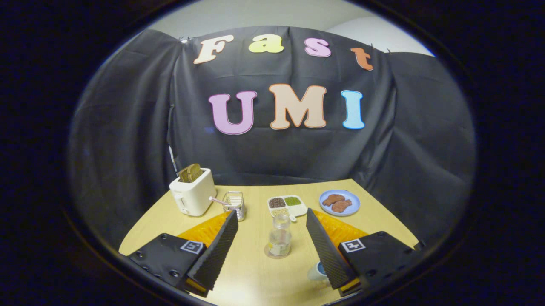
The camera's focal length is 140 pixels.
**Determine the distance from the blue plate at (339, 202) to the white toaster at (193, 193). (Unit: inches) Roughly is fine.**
24 in

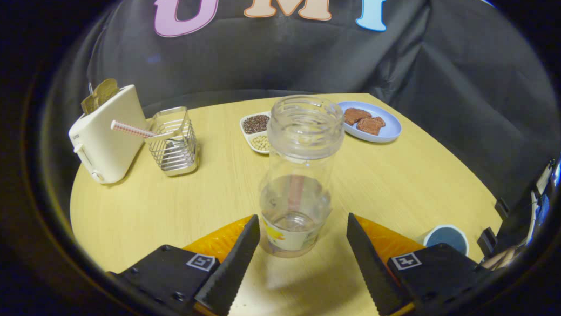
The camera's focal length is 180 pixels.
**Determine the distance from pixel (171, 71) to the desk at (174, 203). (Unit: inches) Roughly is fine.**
22 in

